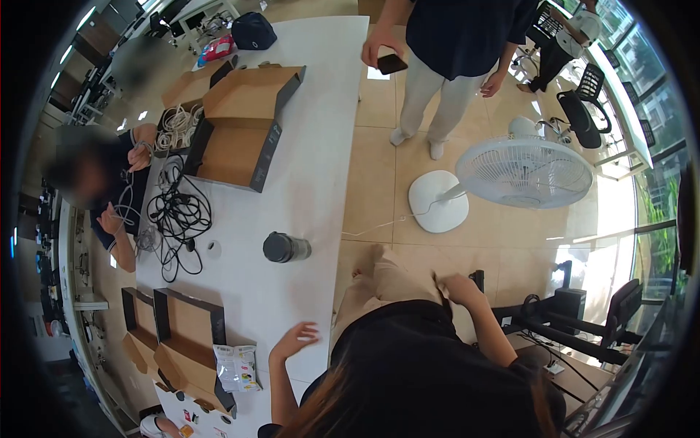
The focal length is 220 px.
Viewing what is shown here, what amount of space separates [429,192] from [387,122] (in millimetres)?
608

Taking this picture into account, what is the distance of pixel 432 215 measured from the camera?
135.3 centimetres

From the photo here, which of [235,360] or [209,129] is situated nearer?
[235,360]

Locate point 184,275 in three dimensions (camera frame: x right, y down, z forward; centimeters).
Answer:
(-63.3, 21.6, 63.5)

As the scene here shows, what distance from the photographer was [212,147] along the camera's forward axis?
0.708 meters

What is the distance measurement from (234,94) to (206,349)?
976mm

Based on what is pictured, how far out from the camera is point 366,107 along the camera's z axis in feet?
5.302

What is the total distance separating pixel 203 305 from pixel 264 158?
570 mm

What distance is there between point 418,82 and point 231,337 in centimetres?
130.8

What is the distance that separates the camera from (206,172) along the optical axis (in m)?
0.692

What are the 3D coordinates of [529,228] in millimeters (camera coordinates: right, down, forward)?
(1363, 85, 1344)

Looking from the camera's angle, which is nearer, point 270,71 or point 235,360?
point 235,360

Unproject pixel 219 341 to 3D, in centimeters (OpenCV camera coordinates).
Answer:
(-45.5, 42.0, 57.0)

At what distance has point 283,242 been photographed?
43.5cm

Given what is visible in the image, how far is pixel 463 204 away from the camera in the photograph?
133.9 centimetres

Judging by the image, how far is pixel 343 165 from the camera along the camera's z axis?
661 millimetres

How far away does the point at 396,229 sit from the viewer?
4.502 feet

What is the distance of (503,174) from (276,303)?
2.464ft

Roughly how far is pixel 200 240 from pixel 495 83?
1.317 meters

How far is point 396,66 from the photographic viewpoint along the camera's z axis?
477 millimetres
